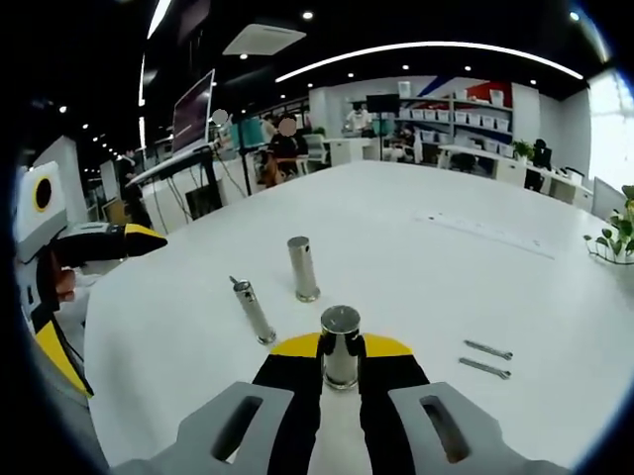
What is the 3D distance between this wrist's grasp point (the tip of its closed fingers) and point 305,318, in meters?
0.068

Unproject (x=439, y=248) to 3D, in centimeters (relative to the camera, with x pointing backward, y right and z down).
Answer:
(-26.8, 15.3, 1.0)

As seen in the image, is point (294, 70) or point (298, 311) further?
point (294, 70)

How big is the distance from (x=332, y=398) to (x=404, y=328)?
8.7 cm

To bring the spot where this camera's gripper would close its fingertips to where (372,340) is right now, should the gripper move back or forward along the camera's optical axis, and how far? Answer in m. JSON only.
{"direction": "back", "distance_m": 0.027}

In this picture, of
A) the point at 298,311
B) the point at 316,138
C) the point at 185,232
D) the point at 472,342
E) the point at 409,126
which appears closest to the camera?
the point at 472,342

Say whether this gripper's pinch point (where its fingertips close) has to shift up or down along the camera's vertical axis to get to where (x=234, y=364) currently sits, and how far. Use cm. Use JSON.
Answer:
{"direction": "down", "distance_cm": 4.2}

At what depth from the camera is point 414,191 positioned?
19.83 inches

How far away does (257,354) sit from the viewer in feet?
0.496

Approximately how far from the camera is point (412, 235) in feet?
1.009

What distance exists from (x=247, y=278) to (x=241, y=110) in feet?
5.985

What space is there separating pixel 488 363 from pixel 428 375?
0.189ft

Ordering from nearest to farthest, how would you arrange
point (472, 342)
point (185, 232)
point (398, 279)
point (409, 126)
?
point (472, 342), point (398, 279), point (185, 232), point (409, 126)

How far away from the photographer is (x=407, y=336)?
0.517 ft

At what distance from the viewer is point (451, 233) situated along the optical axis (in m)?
0.303

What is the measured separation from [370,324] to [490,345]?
0.385 feet

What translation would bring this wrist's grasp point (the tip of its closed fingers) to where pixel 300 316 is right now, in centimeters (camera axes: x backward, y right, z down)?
(-6.4, -3.2, 0.9)

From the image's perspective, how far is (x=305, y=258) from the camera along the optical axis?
184mm

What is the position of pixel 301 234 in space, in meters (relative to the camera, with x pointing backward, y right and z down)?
(-0.339, -0.046, -0.012)

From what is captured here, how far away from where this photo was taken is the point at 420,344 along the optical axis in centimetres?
14.8

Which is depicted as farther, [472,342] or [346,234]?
[346,234]

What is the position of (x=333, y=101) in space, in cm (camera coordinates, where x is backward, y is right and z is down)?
(-495.7, 8.5, -394.3)

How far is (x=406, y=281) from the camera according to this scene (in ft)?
0.720

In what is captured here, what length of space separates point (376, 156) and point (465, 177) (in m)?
3.330

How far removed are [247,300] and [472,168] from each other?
428.0 cm

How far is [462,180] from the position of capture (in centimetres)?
62.0

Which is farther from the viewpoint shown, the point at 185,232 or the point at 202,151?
the point at 202,151
